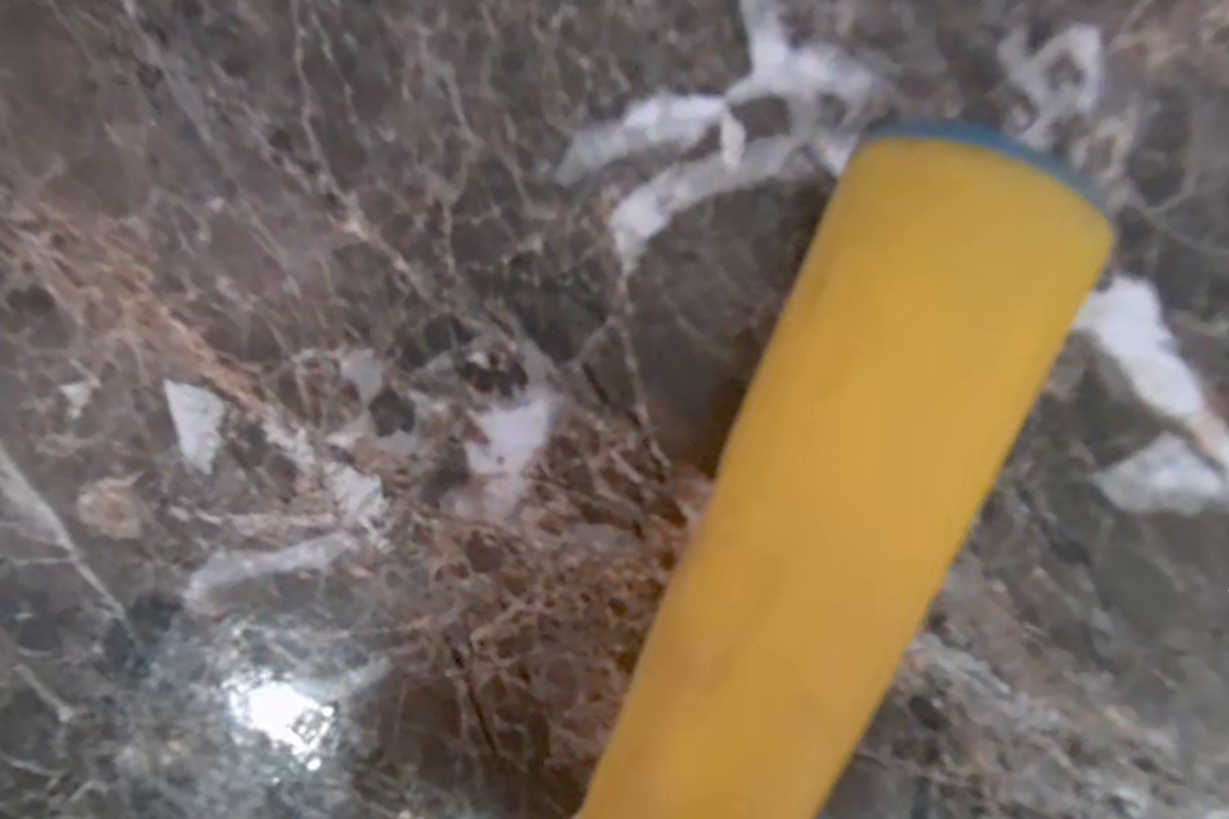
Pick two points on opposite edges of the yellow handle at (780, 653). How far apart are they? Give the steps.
Actual span ≈ 2.3 cm
Opposite edges: (666, 595), (877, 703)
Span in pixels = √((877 − 666)² + (703 − 595)²) = 237 px
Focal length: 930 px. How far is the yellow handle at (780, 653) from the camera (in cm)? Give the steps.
Depth = focal length × actual span ÷ span in pixels = 930 × 2.3 ÷ 237 = 9.0 cm
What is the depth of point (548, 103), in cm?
10.7
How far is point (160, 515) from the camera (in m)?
0.120
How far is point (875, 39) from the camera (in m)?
0.102
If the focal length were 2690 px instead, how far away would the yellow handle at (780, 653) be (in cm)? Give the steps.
Depth = focal length × actual span ÷ span in pixels = 2690 × 2.3 ÷ 237 = 26.1 cm
